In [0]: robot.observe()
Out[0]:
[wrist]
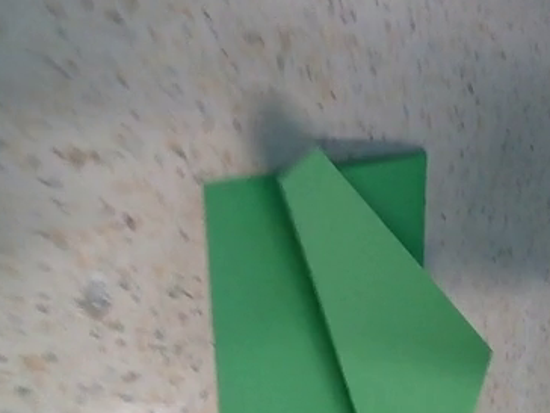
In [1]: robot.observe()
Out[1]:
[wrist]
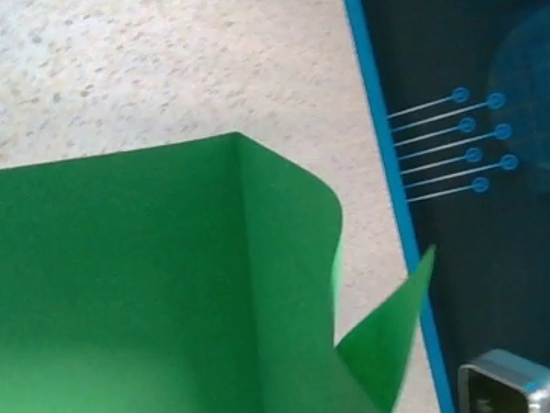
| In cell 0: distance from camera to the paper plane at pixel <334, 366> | 0.198 m |
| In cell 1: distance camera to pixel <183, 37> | 0.446 m |
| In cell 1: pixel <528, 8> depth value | 0.666 m |
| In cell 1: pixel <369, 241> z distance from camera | 0.627 m |
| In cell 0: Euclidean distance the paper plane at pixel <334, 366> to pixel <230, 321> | 0.052 m |
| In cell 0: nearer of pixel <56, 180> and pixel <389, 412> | pixel <56, 180> |
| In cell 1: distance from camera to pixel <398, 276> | 0.673 m |
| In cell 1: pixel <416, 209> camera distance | 0.762 m |
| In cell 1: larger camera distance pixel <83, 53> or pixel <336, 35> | pixel <336, 35> |
